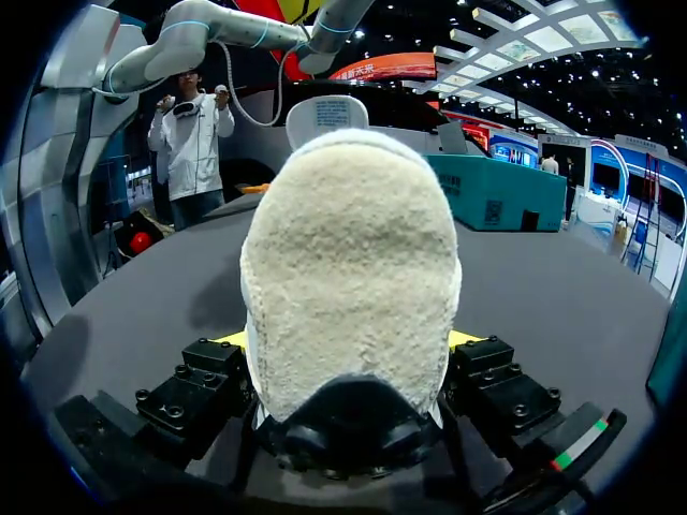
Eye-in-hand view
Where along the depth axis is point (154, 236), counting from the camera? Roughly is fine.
139 centimeters
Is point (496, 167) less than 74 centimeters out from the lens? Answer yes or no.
yes
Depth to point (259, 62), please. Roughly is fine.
224 centimeters
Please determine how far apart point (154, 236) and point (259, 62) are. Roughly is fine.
269 centimeters
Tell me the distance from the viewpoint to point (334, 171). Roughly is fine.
6 centimeters
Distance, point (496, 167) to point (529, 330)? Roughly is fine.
31 centimeters
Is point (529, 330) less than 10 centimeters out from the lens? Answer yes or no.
no
